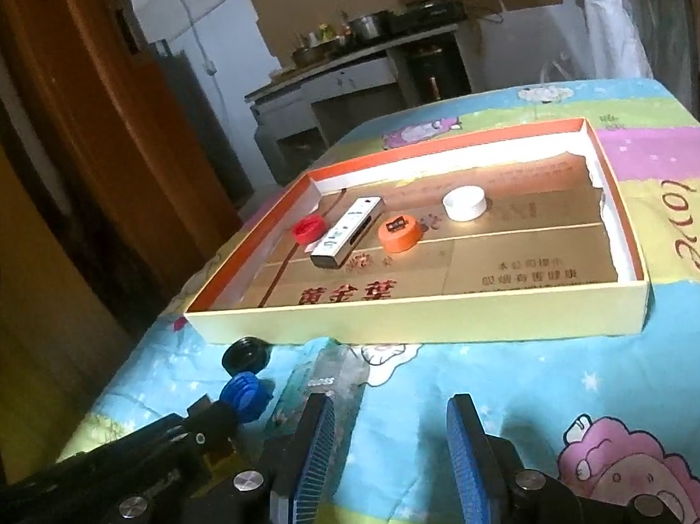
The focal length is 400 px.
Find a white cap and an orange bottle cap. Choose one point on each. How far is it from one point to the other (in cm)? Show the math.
White cap: pixel (466, 202), depth ≈ 27.4 cm
Orange bottle cap: pixel (402, 231), depth ≈ 27.4 cm
Difference across the image ≈ 5.1 cm
Depth difference = 27.4 - 27.4 = 0.0 cm
Distance = √(difference across the image² + depth difference²) = √(5.1² + 0.0²) = 5.1 cm
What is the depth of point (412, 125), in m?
0.558
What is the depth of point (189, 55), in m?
2.264
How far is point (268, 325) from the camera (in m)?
0.241
